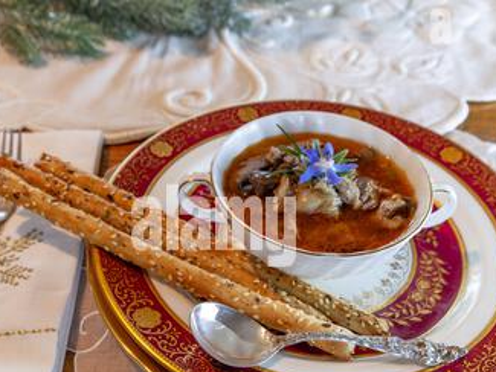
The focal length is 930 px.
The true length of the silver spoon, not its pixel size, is 149 mm.
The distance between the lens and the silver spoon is 509 mm.
